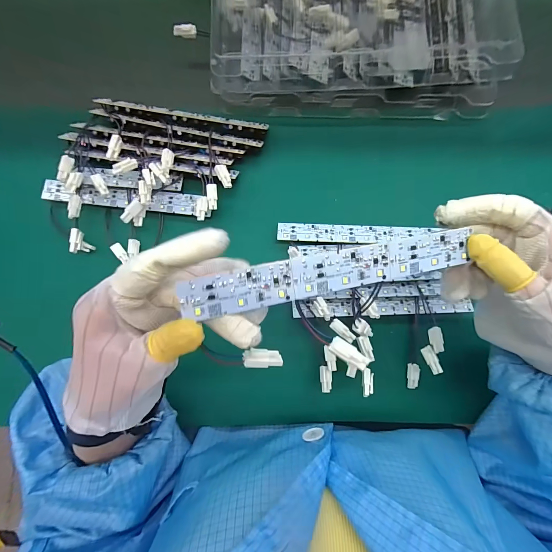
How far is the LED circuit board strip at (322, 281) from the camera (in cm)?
18.0
